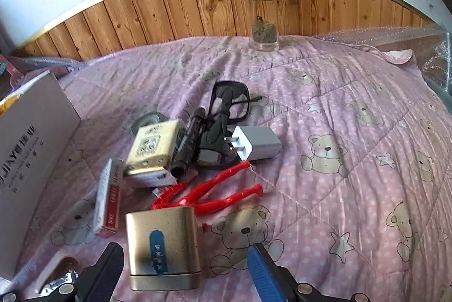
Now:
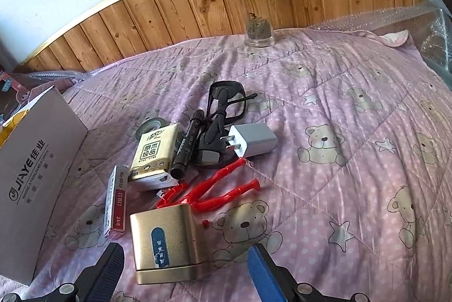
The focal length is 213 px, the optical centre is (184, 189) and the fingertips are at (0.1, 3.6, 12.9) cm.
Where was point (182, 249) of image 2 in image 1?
[183, 256]
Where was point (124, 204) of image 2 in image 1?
[117, 201]
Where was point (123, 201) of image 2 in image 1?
[116, 198]
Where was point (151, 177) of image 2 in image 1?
[148, 173]
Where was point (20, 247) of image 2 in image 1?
[3, 239]
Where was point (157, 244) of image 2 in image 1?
[155, 248]
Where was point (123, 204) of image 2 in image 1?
[116, 200]
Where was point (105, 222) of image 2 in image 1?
[95, 219]
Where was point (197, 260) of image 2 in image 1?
[198, 268]
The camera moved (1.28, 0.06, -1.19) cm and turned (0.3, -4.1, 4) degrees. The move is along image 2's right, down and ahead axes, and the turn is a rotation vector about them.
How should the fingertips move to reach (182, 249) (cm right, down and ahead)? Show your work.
In image 1: (183, 256)
Lens distortion: small
With the camera's turn undone = (183, 256) rotated by (-0.3, 4.1, -4) degrees = (203, 257)
Shift in x = 203 - 182 = 21 px
Pixels from centre = 203 - 184 = 19 px
Depth = (focal length * move right - pixels from centre * move ahead) / shift = (213 * 1.28 - 19 * (-1.19)) / 21 = (272.64 - (-22.61)) / 21 = 295.25 / 21 = 14.1 cm
Right of the camera = (x - centre x) * depth / focal length = (182 - 184) * 14.1 / 213 = -0.1 cm
Down from the camera = (y - centre y) * depth / focal length = (249 - 189) * 14.1 / 213 = 4.0 cm
From the fingertips = (right, down, depth) - fingertips = (-0.1, 4.0, 14.1) - (0.1, 3.6, 12.9) = (-0.2, 0.4, 1.2) cm
Between the fingers? maybe
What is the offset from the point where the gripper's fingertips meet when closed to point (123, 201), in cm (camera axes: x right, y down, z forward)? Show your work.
In image 1: (116, 198)
Lens distortion: small
With the camera's turn undone = (116, 198) rotated by (-0.3, 4.1, -4) degrees = (133, 203)
Shift in x = 133 - 123 = 10 px
Pixels from centre = 133 - 184 = -51 px
Depth = (focal length * move right - pixels from centre * move ahead) / shift = (213 * 1.28 - (-51) * (-1.19)) / 10 = (272.64 - 60.69) / 10 = 211.95 / 10 = 21.2 cm
Right of the camera ≈ -6.3 cm
Down from the camera ≈ 1.2 cm
From the fingertips = (right, down, depth) - fingertips = (-6.3, 1.2, 21.2) - (0.1, 3.6, 12.9) = (-6.4, -2.4, 8.3) cm
Between the fingers? no
